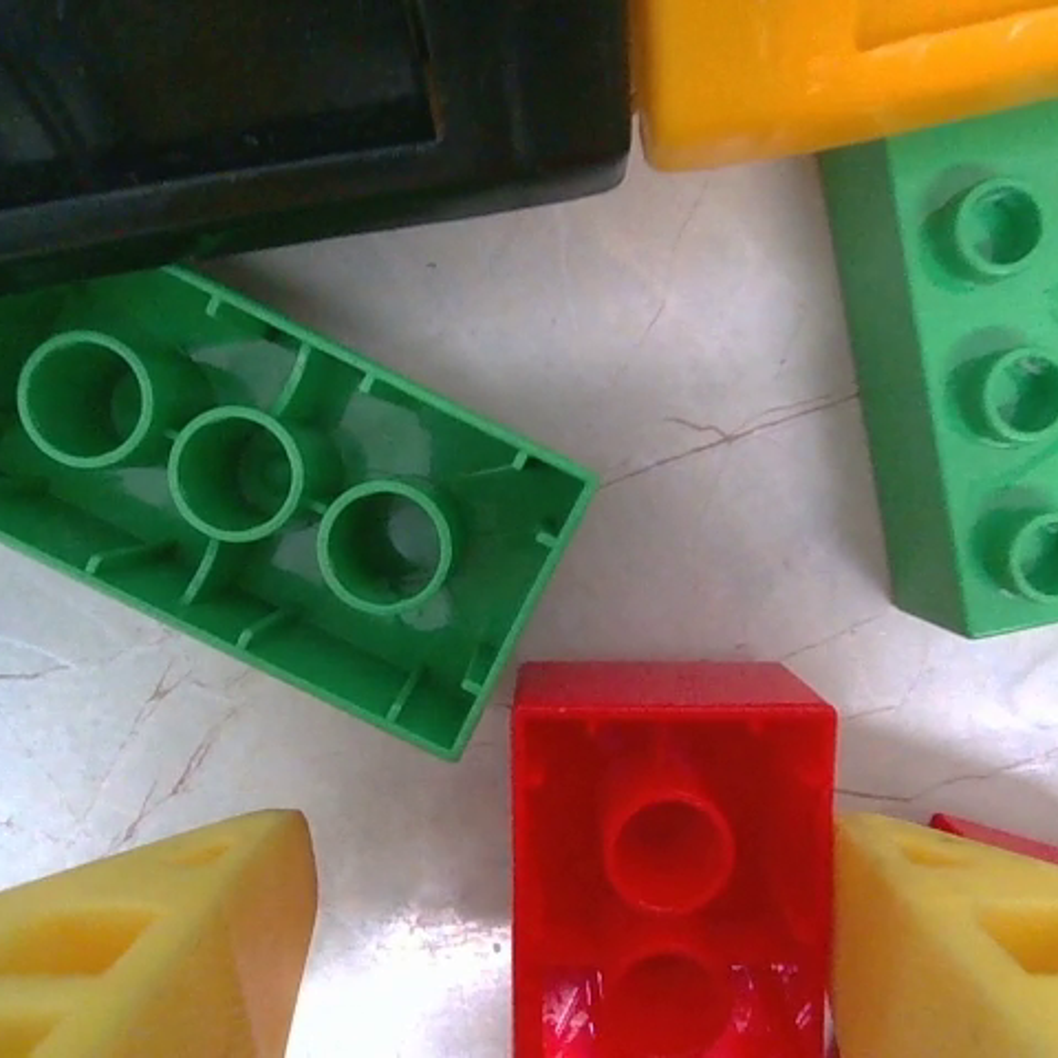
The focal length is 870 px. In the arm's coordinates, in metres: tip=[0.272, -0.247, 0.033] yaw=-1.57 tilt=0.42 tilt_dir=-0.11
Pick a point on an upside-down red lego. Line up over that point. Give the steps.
Upside-down red lego: pixel (673, 849)
Where the gripper would land: (563, 859)
Offset right in the picture ≈ 0.010 m
Offset up in the picture ≈ 0.004 m
Picture right, in the arm's axes = (cos(yaw), sin(yaw)) = (cos(-1.57), sin(-1.57)) = (0.001, -1.000)
Picture up, in the arm's axes = (-sin(yaw), cos(yaw)) = (1.000, 0.001)
Move = offset right * picture right + offset up * picture up = 0.010 * (0.001, -1.000) + 0.004 * (1.000, 0.001) = (0.004, -0.010) m
Goal = tip + move = (0.272, -0.247) + (0.004, -0.010) = (0.276, -0.257) m
Length of the move = sqrt(0.004^2 + (-0.010)^2) = 0.011 m
Lined up to begin with (within 0.02 m)? 0.011 < 0.02, so yes
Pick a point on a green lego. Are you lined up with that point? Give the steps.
Green lego: pixel (239, 497)
Where the gripper would land: (563, 859)
Offset right in the picture ≈ -0.037 m
Offset up in the picture ≈ 0.039 m
Picture right, in the arm's axes = (cos(yaw), sin(yaw)) = (cos(-1.57), sin(-1.57)) = (0.001, -1.000)
Picture up, in the arm's axes = (-sin(yaw), cos(yaw)) = (1.000, 0.001)
Move = offset right * picture right + offset up * picture up = -0.037 * (0.001, -1.000) + 0.039 * (1.000, 0.001) = (0.039, 0.037) m
Goal = tip + move = (0.272, -0.247) + (0.039, 0.037) = (0.311, -0.210) m
Length of the move = sqrt(0.039^2 + 0.037^2) = 0.054 m
Lined up (within 0.02 m)? 0.054 >= 0.02, so no
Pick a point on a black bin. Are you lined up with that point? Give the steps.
Black bin: pixel (239, 111)
Where the gripper would land: (563, 859)
Offset right in the picture ≈ -0.026 m
Offset up in the picture ≈ 0.069 m
Picture right, in the arm's axes = (cos(yaw), sin(yaw)) = (cos(-1.57), sin(-1.57)) = (0.001, -1.000)
Picture up, in the arm's axes = (-sin(yaw), cos(yaw)) = (1.000, 0.001)
Move = offset right * picture right + offset up * picture up = -0.026 * (0.001, -1.000) + 0.069 * (1.000, 0.001) = (0.069, 0.026) m
Goal = tip + move = (0.272, -0.247) + (0.069, 0.026) = (0.341, -0.221) m
Length of the move = sqrt(0.069^2 + 0.026^2) = 0.074 m
Lined up (within 0.02 m)? 0.074 >= 0.02, so no
